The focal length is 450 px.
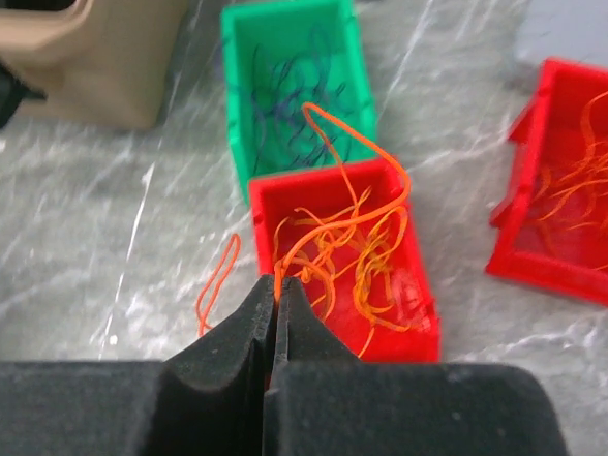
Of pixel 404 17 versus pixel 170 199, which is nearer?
pixel 170 199

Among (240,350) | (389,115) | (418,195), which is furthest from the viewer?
(389,115)

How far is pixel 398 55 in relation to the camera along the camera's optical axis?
0.476 metres

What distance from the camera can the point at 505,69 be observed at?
460mm

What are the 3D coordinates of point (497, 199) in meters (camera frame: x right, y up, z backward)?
(0.180, 0.027, -0.420)

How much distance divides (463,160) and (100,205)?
14.27 inches

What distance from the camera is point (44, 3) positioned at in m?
0.486

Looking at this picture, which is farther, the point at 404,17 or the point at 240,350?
the point at 404,17

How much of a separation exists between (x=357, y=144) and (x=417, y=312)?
6.70 inches

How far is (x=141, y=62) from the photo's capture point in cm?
40.9

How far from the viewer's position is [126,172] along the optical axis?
0.459 meters

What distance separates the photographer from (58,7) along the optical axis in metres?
0.500

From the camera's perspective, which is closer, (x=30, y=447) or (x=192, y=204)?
(x=30, y=447)

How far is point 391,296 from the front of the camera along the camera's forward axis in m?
0.382

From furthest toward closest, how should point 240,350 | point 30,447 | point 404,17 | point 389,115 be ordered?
1. point 404,17
2. point 389,115
3. point 240,350
4. point 30,447

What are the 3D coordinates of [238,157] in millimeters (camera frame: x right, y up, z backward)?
(-56, 59, -379)

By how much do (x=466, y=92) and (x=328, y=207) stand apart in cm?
19.7

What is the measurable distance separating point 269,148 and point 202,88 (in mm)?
109

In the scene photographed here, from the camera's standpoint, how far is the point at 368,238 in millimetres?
375

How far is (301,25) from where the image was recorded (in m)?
0.432

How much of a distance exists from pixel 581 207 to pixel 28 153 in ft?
1.812

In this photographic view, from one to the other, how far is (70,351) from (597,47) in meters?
0.554

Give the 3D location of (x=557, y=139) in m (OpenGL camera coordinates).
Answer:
(0.240, 0.084, -0.426)
